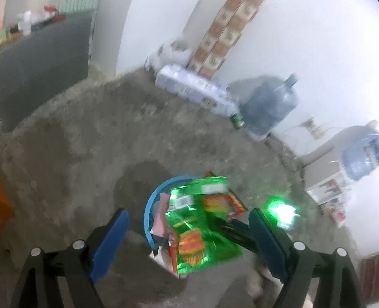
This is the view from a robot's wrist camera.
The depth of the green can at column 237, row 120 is 103 cm.
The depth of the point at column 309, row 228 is 90 cm.
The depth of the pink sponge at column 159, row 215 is 36 cm.
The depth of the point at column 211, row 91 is 99 cm.
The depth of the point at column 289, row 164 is 113 cm.
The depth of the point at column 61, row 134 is 59 cm.
